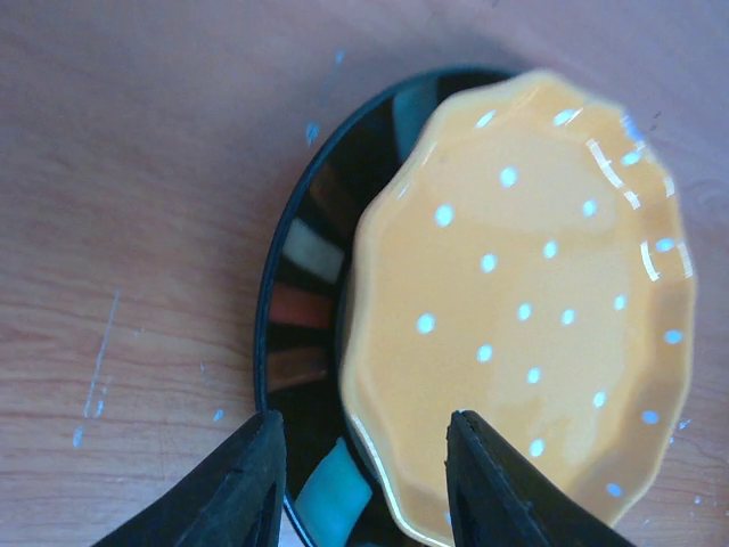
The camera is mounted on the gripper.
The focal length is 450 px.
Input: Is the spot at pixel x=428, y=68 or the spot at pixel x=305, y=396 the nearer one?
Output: the spot at pixel x=305, y=396
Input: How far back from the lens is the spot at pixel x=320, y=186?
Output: 5.4 inches
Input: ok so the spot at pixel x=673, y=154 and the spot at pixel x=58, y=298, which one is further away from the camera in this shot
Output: the spot at pixel x=673, y=154
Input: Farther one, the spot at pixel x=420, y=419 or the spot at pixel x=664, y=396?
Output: the spot at pixel x=664, y=396
